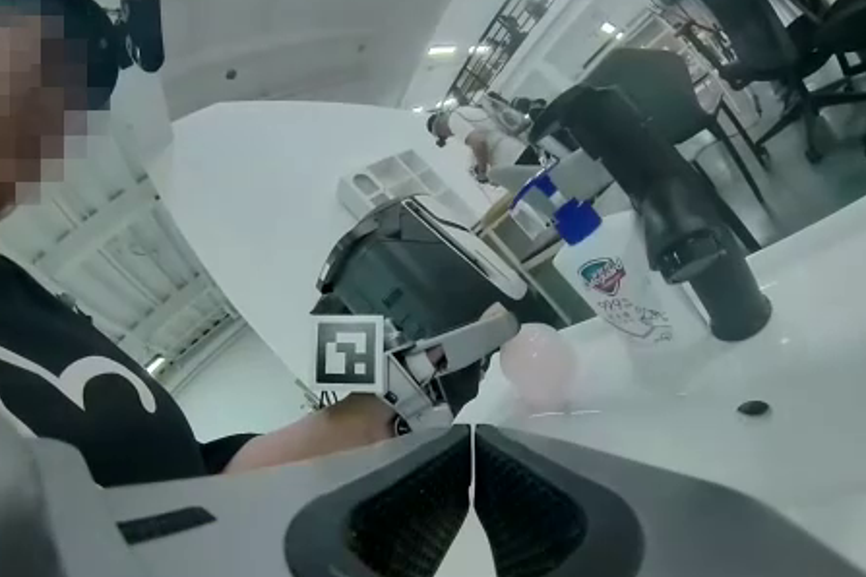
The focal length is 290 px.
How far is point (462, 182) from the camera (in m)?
3.27
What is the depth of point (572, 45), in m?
4.57
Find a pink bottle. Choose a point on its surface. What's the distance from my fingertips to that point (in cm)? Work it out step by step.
Where the fingertips would meet: pixel (454, 420), depth ~ 10.7 cm
Pink bottle: pixel (539, 364), depth ~ 28.7 cm
Ahead = object depth - fingertip depth = 28.7 - 10.7 = 18.0 cm
Right of the fingertips ~ 7.5 cm
Down from the fingertips ~ 3.0 cm
Total distance = sqrt(ahead**2 + right**2 + down**2) = sqrt(18.0**2 + 7.5**2 + 3.0**2) = 19.7 cm
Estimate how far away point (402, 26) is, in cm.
503.3
